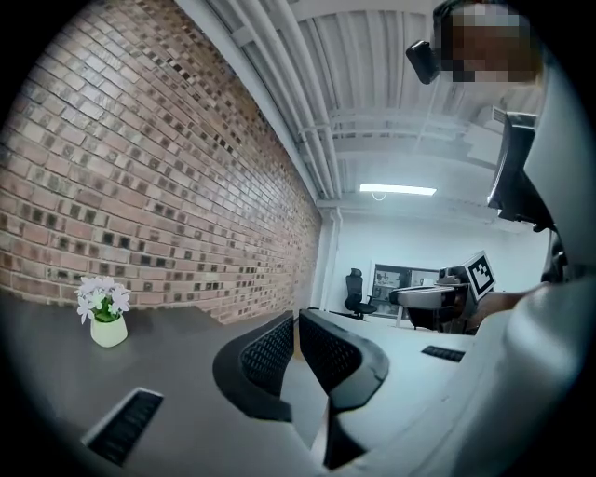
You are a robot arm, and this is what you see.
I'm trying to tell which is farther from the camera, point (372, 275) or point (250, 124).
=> point (372, 275)
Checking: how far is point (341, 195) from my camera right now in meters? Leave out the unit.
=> 2.68
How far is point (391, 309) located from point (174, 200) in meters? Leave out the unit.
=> 3.88
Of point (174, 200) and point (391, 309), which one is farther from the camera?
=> point (391, 309)
